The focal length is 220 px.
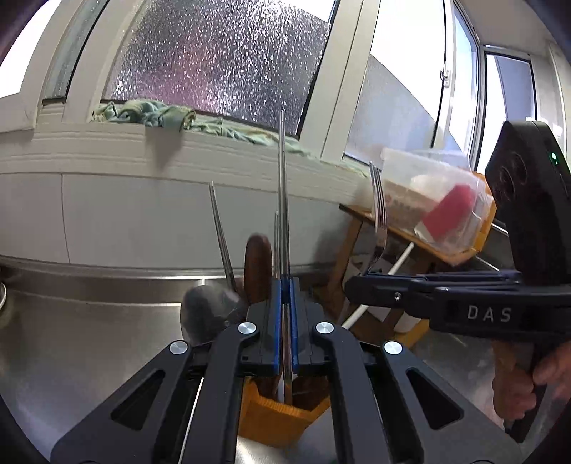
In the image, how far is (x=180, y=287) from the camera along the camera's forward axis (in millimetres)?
296

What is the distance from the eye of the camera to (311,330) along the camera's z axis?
0.257 feet

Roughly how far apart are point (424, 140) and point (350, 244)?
503 millimetres

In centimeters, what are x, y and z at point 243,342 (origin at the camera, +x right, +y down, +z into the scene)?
(-1.5, 3.9, 6.9)

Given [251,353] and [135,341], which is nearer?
[251,353]

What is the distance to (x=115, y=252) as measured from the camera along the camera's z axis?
0.241 metres

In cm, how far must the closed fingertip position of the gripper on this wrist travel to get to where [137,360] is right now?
21.6

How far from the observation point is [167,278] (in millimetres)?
282

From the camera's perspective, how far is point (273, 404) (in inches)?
4.42

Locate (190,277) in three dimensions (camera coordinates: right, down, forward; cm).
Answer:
(-14.3, 7.0, 30.4)

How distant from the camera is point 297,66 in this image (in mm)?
297

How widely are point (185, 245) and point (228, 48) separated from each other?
305 mm

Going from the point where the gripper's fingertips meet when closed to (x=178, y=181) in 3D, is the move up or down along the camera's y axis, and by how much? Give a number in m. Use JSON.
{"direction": "up", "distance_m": 0.098}

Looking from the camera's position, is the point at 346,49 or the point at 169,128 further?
the point at 346,49

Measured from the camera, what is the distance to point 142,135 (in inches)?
8.08

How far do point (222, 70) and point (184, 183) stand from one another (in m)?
0.177

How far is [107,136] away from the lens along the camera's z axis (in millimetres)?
180

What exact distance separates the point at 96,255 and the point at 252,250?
262 millimetres

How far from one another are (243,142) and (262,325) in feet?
0.833

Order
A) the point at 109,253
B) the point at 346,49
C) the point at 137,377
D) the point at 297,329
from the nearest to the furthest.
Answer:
the point at 137,377 < the point at 297,329 < the point at 109,253 < the point at 346,49

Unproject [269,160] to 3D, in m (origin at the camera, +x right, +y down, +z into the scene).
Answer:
(-0.022, -0.102, 0.306)

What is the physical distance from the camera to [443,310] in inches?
2.67

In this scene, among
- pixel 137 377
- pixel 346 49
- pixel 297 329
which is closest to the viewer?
pixel 137 377

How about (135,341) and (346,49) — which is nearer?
(135,341)

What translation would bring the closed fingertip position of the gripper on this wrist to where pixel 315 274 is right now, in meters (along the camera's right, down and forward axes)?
(0.062, 0.054, 0.311)

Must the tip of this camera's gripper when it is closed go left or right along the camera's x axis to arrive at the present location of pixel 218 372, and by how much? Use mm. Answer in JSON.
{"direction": "left", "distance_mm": 20}

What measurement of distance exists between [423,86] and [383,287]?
2.285 feet
